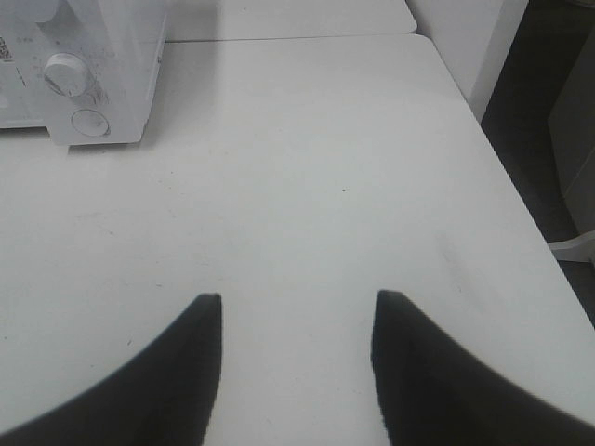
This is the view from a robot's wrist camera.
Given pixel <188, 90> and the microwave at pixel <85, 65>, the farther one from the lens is pixel <188, 90>.
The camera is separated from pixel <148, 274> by 41.7 cm.
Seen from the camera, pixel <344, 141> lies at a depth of 54.3 cm.
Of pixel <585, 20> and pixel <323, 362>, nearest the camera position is pixel <323, 362>.
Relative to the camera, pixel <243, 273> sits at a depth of 41.8 cm.
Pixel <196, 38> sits 69.6 cm from the camera.
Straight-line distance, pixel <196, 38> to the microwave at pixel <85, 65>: 29.0 cm.
